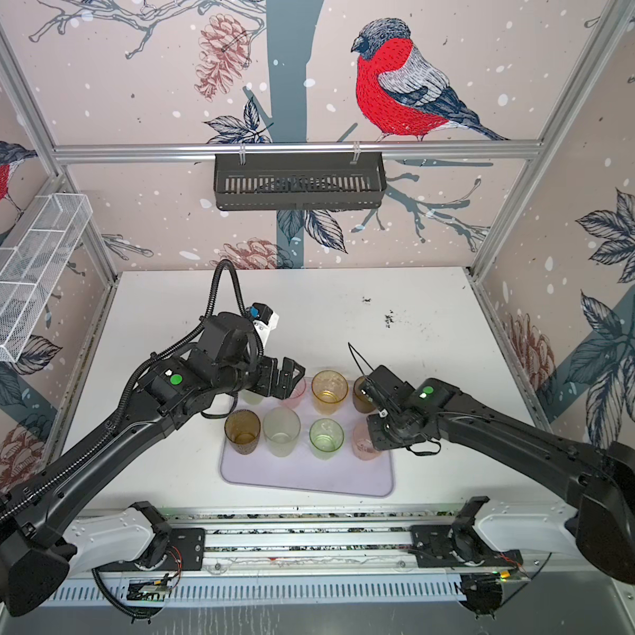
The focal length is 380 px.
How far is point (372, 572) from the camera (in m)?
0.72
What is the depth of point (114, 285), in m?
1.25
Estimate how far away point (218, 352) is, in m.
0.53
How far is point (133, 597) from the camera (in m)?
0.72
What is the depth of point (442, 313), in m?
1.13
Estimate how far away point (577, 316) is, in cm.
83.0
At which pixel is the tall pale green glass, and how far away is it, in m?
(281, 425), 0.816 m
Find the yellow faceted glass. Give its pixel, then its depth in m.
(327, 390), 0.941 m
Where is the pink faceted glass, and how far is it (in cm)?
(301, 389), 88.0 cm
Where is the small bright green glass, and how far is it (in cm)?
(326, 435), 87.4 cm
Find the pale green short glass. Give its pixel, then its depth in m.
(250, 397), 0.939 m
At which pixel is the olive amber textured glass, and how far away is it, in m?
(243, 429), 0.854 m
